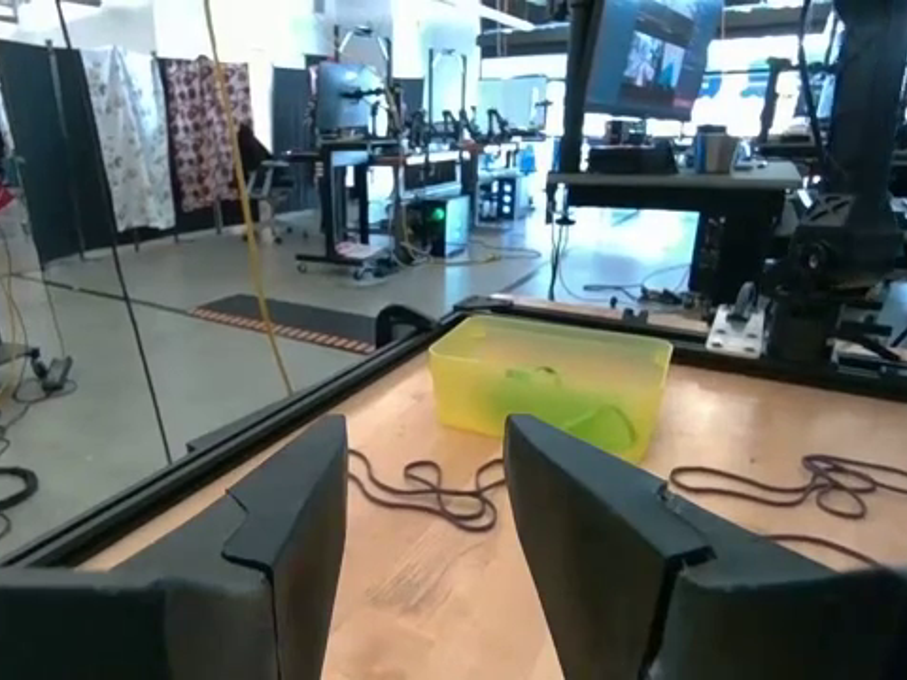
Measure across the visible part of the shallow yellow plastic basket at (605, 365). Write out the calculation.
Real size: about 17.6 cm
Edges: (432, 359), (660, 404)
Apparent size = sqrt((660 - 432)^2 + (404 - 359)^2) = 232 px
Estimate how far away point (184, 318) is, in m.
3.590
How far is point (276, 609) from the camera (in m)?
0.061
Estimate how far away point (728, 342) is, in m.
0.651
